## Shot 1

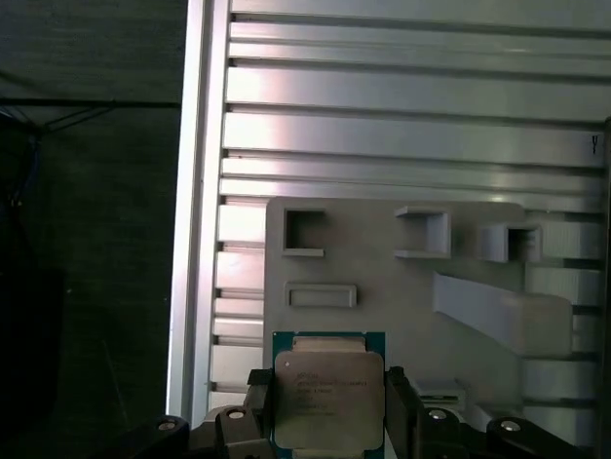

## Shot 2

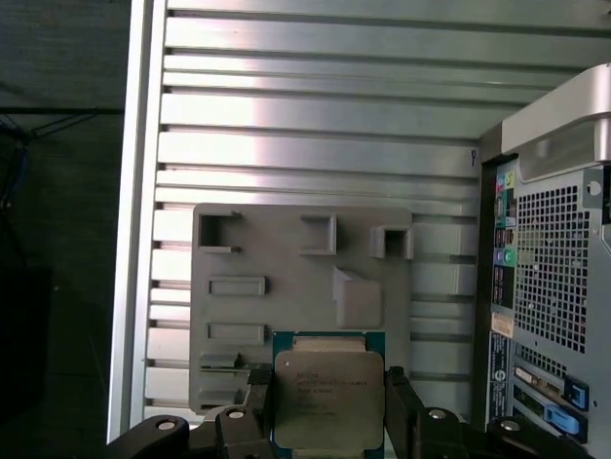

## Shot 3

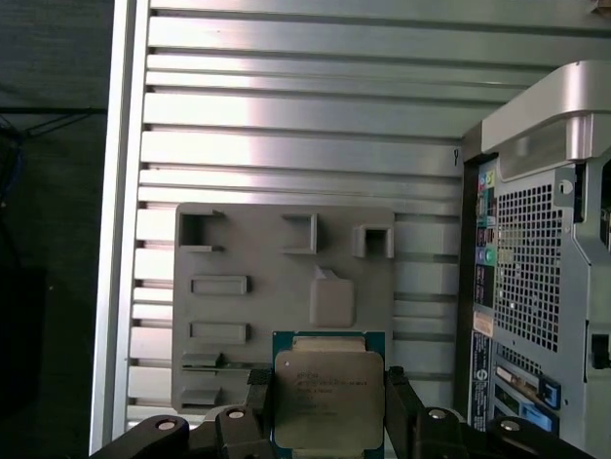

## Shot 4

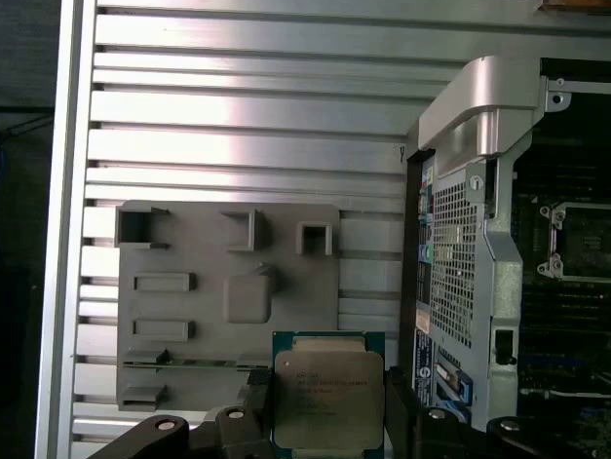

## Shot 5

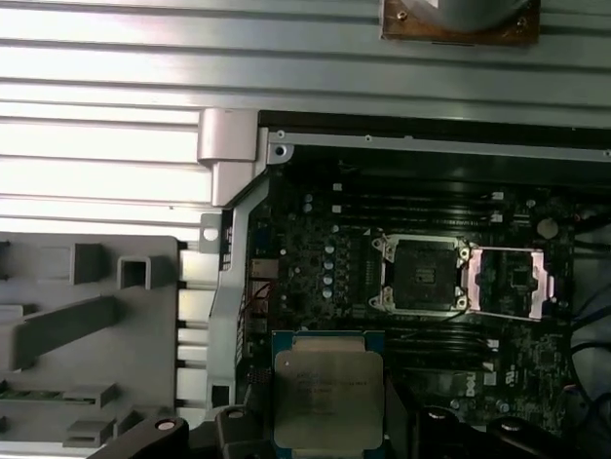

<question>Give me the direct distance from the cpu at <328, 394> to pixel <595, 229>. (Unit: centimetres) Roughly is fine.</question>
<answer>Around 37 cm.</answer>
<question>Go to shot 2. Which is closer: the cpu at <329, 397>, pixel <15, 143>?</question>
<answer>The cpu at <329, 397>.</answer>
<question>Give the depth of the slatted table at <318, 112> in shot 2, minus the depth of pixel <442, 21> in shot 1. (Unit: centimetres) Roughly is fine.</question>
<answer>6 cm.</answer>
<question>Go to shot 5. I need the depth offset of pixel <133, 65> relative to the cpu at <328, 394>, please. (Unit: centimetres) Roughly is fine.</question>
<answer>Around 25 cm.</answer>
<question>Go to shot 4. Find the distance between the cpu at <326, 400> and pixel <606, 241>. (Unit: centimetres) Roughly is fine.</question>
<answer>Around 36 cm.</answer>
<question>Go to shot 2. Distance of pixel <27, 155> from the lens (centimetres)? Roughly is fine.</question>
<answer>Around 126 cm.</answer>
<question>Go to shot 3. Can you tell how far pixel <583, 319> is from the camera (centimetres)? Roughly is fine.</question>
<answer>Around 22 cm.</answer>
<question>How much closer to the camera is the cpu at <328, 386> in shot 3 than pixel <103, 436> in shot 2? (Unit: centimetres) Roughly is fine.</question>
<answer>106 cm.</answer>
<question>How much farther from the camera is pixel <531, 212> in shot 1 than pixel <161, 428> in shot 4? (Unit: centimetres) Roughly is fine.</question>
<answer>23 cm.</answer>
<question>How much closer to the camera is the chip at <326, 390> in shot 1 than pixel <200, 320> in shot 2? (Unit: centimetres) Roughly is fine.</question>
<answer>23 cm.</answer>
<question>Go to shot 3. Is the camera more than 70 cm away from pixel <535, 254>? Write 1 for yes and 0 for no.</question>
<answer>0</answer>
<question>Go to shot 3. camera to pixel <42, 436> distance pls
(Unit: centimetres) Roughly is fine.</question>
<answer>Around 121 cm.</answer>
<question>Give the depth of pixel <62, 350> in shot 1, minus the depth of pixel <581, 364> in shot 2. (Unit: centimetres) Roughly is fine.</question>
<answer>92 cm.</answer>
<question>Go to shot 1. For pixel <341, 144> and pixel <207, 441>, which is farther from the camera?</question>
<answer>Pixel <341, 144>.</answer>
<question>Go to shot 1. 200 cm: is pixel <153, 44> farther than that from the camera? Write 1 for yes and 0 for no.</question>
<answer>0</answer>
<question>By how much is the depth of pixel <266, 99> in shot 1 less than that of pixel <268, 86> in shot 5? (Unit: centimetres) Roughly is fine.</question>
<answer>6 cm.</answer>
